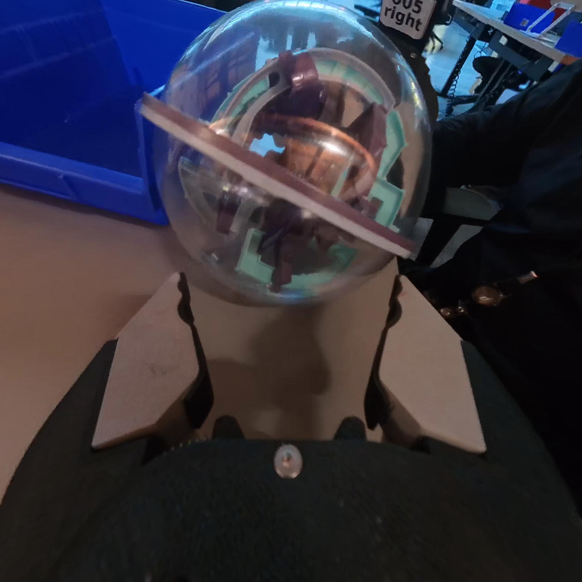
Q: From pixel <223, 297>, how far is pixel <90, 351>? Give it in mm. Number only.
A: 91
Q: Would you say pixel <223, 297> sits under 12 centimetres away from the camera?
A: no
